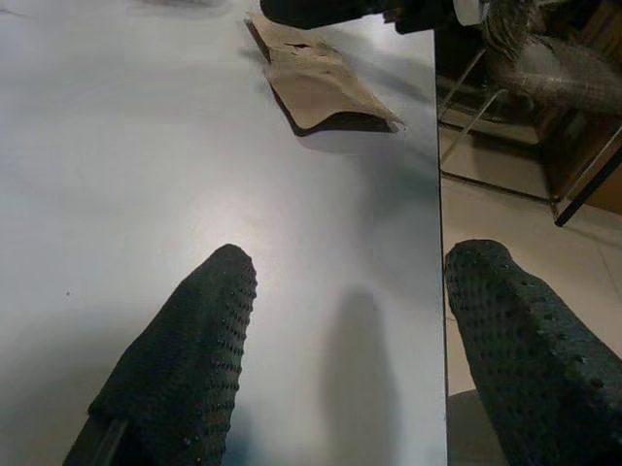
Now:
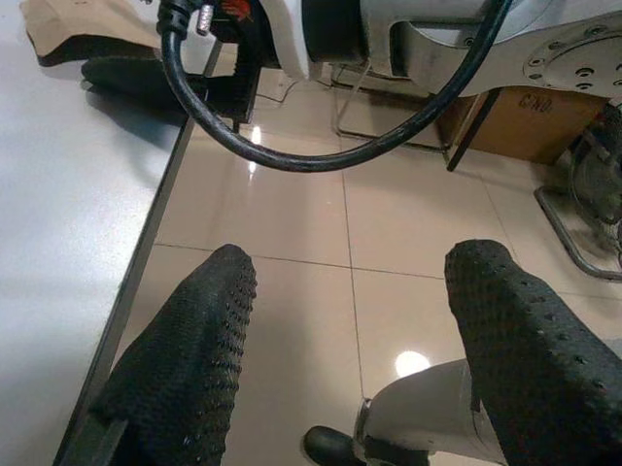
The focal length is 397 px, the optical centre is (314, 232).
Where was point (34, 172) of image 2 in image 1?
[327, 268]
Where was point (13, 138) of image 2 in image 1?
[298, 225]
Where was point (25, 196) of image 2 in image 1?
[326, 298]
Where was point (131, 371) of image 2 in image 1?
on the gripper
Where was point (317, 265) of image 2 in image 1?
hidden
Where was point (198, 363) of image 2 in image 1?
on the gripper
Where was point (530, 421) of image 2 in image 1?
on the gripper
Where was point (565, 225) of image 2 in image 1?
out of view
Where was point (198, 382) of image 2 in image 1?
on the gripper
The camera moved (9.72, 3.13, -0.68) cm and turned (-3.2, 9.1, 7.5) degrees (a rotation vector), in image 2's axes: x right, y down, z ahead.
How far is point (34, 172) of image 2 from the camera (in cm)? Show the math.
Same point in image 1: (327, 268)
Lens distortion: small
With the camera's turn undone = (327, 268) rotated by (3.2, -9.1, -7.5) degrees = (267, 248)
Shift in x = 267 − 34 = 233 px
Pixels from centre = 267 − 314 = -47 px
Depth = (focal length × move right − pixels from centre × move ahead) / shift = (397 × 9.72 − (-47) × (-0.68)) / 233 = (3858.84 − 31.96) / 233 = 3826.88 / 233 = 16.4 cm
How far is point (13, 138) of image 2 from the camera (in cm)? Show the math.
Same point in image 1: (298, 225)
Lens distortion: small
With the camera's turn undone = (298, 225) rotated by (3.2, -9.1, -7.5) degrees = (232, 209)
Shift in x = 232 − 13 = 219 px
Pixels from centre = 232 − 314 = -82 px
Depth = (focal length × move right − pixels from centre × move ahead) / shift = (397 × 9.72 − (-82) × (-0.68)) / 219 = (3858.84 − 55.76) / 219 = 3803.08 / 219 = 17.4 cm
